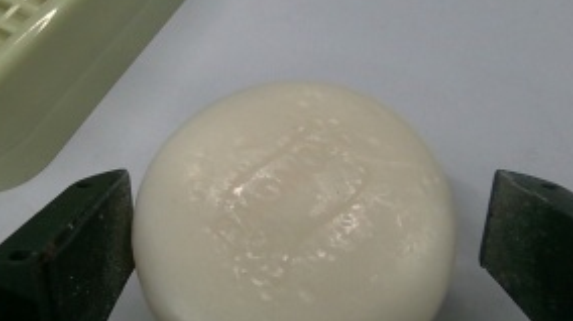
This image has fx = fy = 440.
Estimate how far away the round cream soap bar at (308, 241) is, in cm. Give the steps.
Actual size ≈ 6.2 cm
Opposite edges: (134, 241), (454, 241)
Size in the image = 454 - 134 = 320 px
Distance = focal length * actual size / size in the image = 440 * 6.2 / 320 = 8.5 cm
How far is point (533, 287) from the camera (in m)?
0.081
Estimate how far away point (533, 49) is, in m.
0.146
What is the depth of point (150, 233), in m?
0.086
